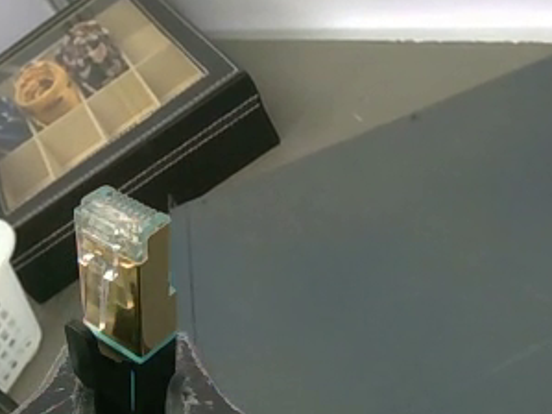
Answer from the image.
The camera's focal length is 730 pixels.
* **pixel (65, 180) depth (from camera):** 557 millimetres
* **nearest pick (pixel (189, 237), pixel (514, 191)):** Pixel (514, 191)
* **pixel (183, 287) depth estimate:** 479 millimetres
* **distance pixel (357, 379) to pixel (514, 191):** 141 millimetres
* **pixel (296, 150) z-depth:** 597 millimetres
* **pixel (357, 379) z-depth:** 385 millimetres
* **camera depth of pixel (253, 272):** 465 millimetres
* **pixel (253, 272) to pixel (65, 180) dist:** 188 millimetres
